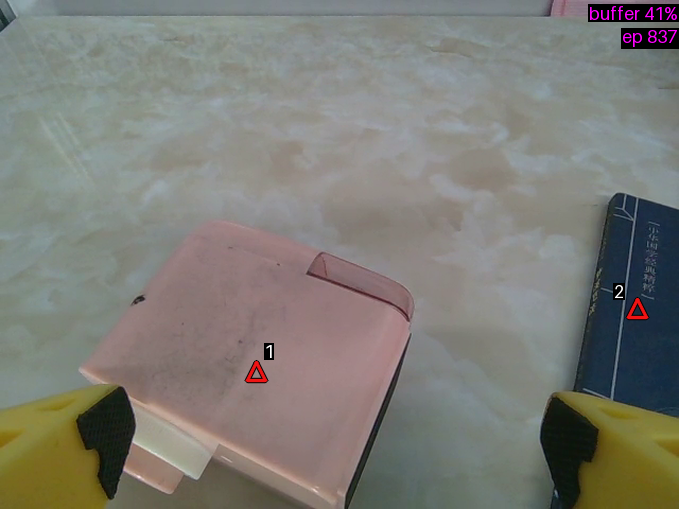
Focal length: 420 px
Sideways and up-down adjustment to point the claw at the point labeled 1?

2.0 cm to the left; 0.2 cm up

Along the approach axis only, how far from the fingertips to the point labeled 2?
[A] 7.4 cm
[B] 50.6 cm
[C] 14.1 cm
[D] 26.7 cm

A

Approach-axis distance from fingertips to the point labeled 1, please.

1.0 cm

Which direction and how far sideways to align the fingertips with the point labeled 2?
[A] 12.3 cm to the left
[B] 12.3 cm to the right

B

